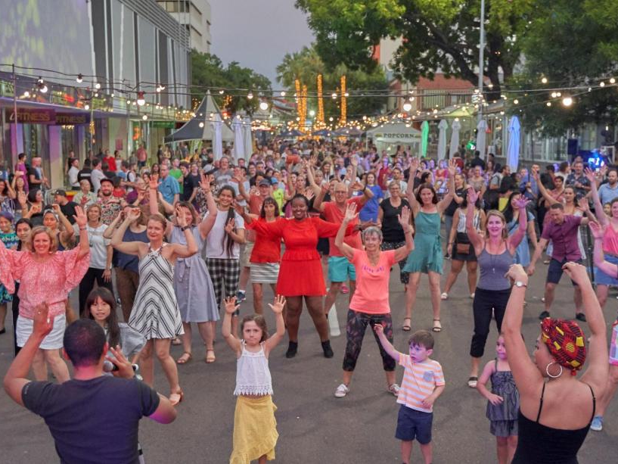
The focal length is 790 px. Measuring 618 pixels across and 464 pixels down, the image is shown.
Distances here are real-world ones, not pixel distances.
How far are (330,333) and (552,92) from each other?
730 inches

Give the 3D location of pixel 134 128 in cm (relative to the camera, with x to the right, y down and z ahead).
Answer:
(-992, -589, 4458)

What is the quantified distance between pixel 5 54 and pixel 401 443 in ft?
72.3

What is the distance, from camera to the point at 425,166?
24.9 meters

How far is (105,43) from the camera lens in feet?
121

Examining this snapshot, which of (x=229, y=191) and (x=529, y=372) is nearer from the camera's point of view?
(x=529, y=372)

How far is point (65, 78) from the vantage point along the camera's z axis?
98.9 ft

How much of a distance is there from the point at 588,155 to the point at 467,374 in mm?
22879

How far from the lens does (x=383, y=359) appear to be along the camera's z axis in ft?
23.8

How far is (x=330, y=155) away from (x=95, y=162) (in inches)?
522

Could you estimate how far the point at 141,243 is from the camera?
722 centimetres

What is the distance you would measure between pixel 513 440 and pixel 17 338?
4.25 meters

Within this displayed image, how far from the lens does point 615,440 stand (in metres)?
6.33

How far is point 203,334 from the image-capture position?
8.34m

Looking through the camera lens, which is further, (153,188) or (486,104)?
(486,104)

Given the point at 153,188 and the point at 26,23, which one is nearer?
the point at 153,188

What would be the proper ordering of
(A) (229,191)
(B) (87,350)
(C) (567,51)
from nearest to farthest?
(B) (87,350)
(A) (229,191)
(C) (567,51)

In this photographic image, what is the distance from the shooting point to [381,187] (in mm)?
19190

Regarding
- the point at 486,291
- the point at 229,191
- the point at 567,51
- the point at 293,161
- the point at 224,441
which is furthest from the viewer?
the point at 293,161

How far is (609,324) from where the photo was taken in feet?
33.3

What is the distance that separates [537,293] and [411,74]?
3005cm

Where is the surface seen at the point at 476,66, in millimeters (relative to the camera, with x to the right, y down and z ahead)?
(8192, -8104, 39333)

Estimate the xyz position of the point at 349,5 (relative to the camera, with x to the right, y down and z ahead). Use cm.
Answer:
(178, -1014, 3572)
